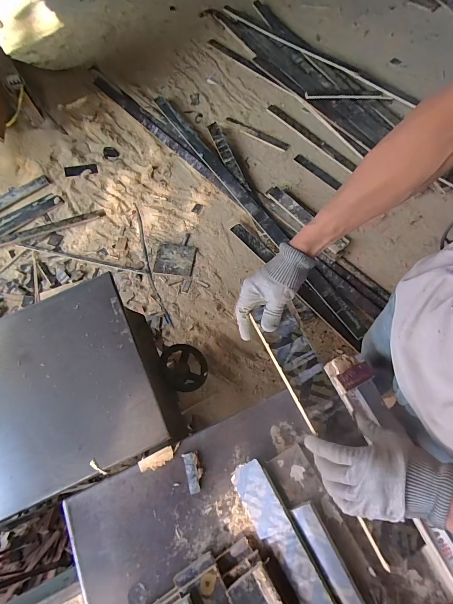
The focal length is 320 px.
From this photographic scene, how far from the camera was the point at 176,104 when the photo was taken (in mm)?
1988

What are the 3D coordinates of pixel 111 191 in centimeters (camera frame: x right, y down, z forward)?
(-62.8, -60.3, 172.5)

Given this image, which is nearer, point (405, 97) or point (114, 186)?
point (114, 186)

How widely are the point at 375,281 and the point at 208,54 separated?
1990 millimetres

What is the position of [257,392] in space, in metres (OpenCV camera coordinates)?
(0.122, 0.355, 1.241)

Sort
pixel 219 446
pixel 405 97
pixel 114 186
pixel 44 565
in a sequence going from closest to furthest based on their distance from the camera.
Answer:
pixel 219 446
pixel 44 565
pixel 114 186
pixel 405 97

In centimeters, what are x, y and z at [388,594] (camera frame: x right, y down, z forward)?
(23.8, 42.9, 46.3)

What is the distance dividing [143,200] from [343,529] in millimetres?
1662

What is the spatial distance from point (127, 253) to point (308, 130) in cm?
132.4

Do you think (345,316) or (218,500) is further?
(345,316)

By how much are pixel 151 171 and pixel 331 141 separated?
1.08m

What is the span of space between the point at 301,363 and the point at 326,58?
99.76 inches

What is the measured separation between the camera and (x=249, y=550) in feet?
1.61

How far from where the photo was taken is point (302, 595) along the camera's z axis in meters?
0.46

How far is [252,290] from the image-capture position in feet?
1.58

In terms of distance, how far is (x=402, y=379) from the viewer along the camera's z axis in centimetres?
43.0

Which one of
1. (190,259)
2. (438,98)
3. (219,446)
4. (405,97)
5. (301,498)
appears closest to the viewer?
(438,98)

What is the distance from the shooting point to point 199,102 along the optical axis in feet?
6.67

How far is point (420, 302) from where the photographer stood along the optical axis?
41.2 cm

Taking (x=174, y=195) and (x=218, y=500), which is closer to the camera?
(x=218, y=500)

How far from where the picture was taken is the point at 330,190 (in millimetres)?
1714

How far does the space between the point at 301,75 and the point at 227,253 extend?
141.7 cm

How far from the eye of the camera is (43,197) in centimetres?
169.5
